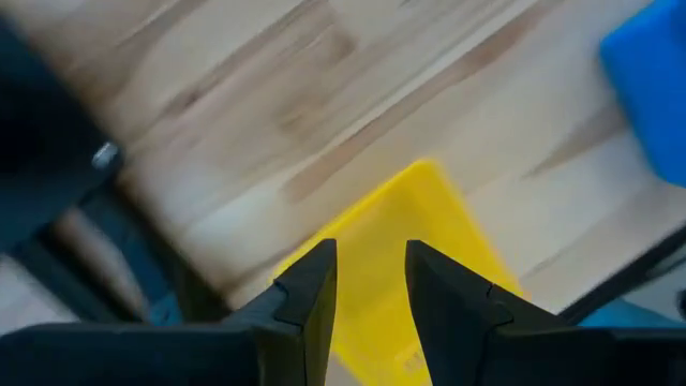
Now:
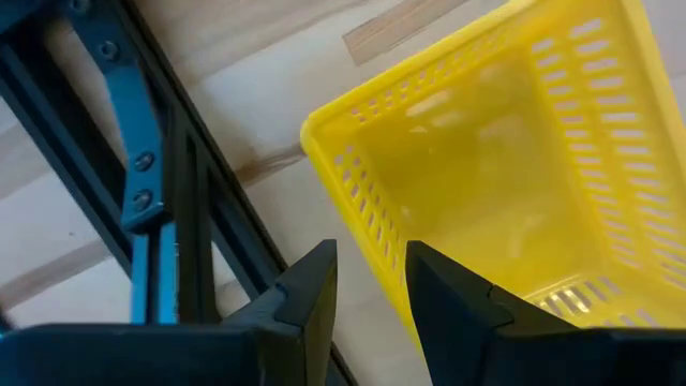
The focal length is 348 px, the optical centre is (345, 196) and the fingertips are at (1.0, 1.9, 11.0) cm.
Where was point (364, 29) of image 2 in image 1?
[294, 181]
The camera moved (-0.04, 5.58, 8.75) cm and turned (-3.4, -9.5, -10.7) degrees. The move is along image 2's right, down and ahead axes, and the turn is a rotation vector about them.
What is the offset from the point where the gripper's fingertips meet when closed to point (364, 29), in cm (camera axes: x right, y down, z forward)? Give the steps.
Match in image 1: (294, 181)
Lens distortion: small
Without the rotation = (294, 181) rotated by (3.4, 9.5, 10.7) degrees = (357, 157)
Shift in y = 157 − 29 = 128 px
Pixels from centre = 157 − 196 = -39 px
Depth = (focal length × move down − pixels from centre × move ahead) ÷ shift = (348 × 5.58 − (-39) × 8.75) ÷ 128 = (1941.84 − (-341.25)) ÷ 128 = 2283.09 ÷ 128 = 17.8 cm
Right of the camera = (x − centre x) × depth ÷ focal length = (364 − 345) × 17.8 ÷ 348 = 1.0 cm
Down from the camera = (y − centre y) × depth ÷ focal length = (29 − 196) × 17.8 ÷ 348 = -8.5 cm
From the fingertips = (right, down, depth) − fingertips = (1.0, -8.5, 17.8) − (1.0, 1.9, 11.0) = (0.0, -10.4, 6.8) cm
Between the fingers? no
